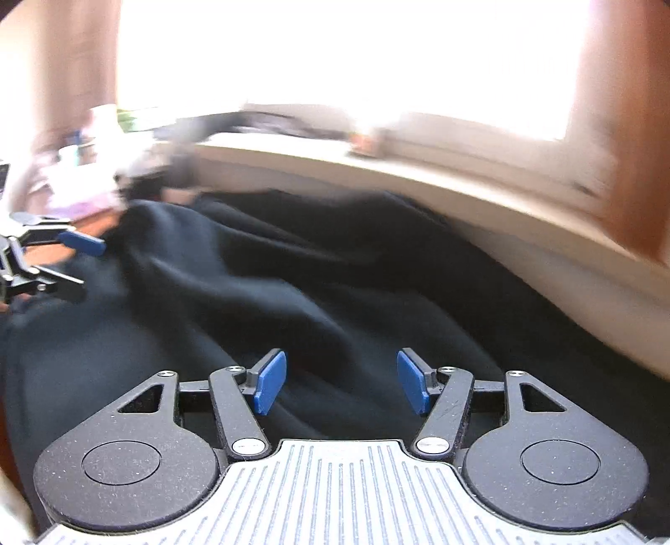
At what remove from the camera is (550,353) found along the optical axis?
0.664ft

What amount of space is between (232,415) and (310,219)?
257mm

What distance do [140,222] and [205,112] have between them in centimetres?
37.1

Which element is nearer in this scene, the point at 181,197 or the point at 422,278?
the point at 422,278

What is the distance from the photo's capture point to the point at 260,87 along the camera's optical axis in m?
0.530

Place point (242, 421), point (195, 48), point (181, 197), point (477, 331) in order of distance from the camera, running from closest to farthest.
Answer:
point (242, 421) < point (477, 331) < point (181, 197) < point (195, 48)

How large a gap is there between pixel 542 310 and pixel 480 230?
0.379 ft

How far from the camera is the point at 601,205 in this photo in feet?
0.812

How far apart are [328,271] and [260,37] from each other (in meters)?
0.562

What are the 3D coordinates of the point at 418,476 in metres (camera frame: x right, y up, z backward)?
(0.013, -0.033, -0.044)

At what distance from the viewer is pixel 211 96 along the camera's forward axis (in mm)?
679

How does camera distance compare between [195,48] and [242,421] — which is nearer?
[242,421]

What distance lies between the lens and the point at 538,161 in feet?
0.995

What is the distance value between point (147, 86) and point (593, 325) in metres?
1.369

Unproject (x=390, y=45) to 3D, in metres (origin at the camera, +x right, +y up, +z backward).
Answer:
(0.069, 0.366, -0.372)

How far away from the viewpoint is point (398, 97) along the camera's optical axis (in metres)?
0.385

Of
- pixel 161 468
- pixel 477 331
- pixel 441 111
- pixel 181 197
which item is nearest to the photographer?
pixel 161 468

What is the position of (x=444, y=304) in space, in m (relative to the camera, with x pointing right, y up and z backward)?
(0.079, -0.016, -0.240)

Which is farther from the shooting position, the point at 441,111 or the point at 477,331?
the point at 441,111

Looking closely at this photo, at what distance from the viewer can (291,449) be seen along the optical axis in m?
0.054

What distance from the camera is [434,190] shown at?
27.3 centimetres

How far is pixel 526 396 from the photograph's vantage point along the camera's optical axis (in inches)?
2.81

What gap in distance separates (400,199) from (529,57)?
29.1cm
